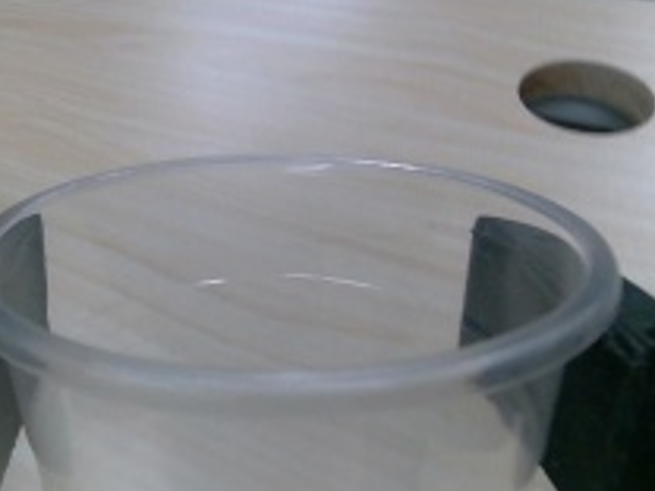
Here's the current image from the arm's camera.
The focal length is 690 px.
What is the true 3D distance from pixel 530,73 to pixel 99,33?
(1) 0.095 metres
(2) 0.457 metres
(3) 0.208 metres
(3)
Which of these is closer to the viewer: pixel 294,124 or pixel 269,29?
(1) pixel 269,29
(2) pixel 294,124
(2)
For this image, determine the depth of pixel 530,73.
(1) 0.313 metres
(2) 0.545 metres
(1)
